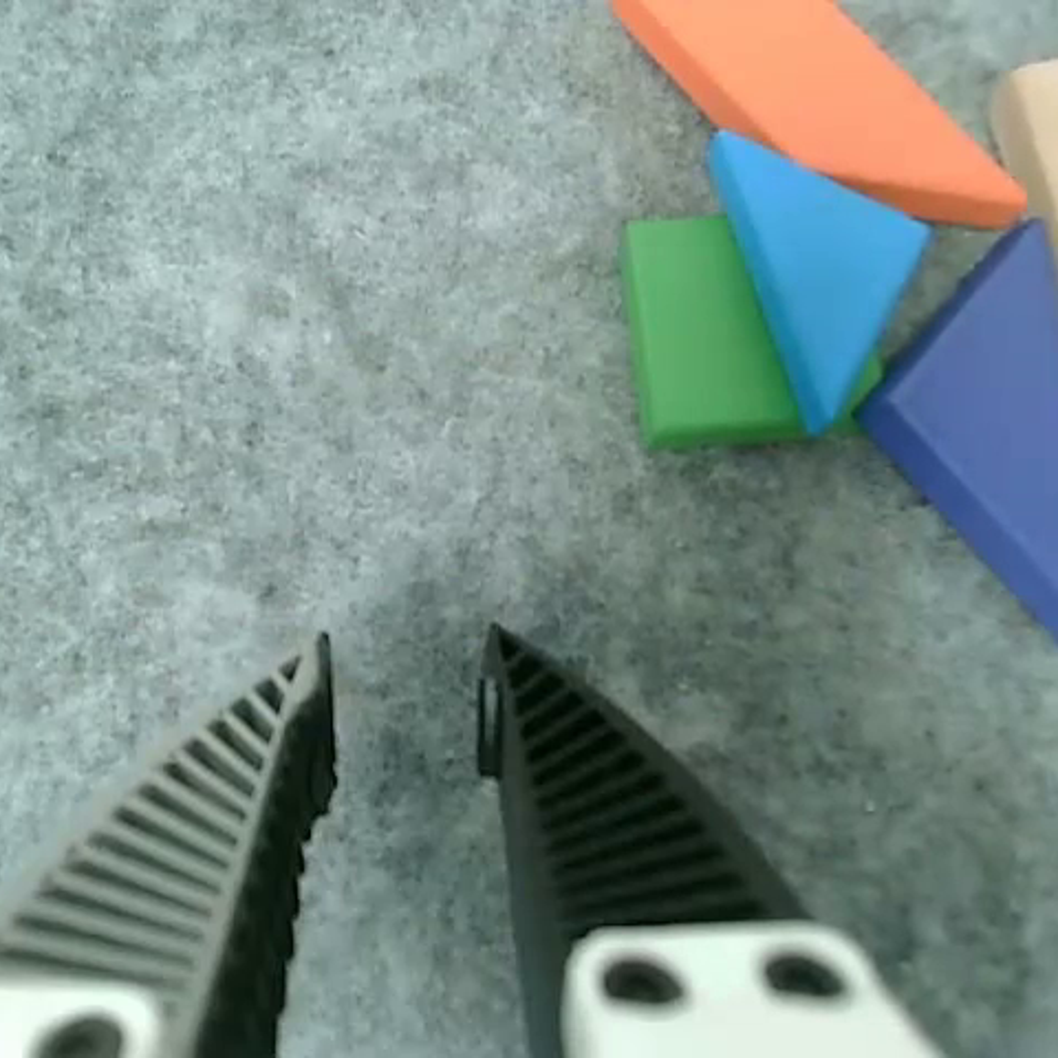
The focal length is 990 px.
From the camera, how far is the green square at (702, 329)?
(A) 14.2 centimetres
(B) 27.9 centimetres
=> (A)
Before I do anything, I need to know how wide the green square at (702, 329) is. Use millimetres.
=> 19 millimetres
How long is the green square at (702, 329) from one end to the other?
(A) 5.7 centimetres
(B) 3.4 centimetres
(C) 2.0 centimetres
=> (B)
